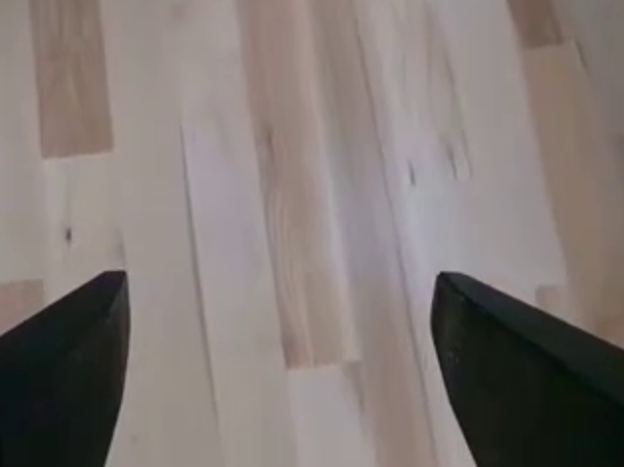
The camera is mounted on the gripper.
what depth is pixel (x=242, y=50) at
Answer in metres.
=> Roughly 0.409m.
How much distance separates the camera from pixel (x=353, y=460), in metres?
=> It's about 0.388m away.
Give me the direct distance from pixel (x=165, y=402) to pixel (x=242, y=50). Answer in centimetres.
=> 22.6cm
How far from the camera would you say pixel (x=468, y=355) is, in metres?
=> About 0.098m.
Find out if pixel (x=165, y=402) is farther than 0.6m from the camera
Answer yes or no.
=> no
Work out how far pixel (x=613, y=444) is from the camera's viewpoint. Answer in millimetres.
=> 70mm.
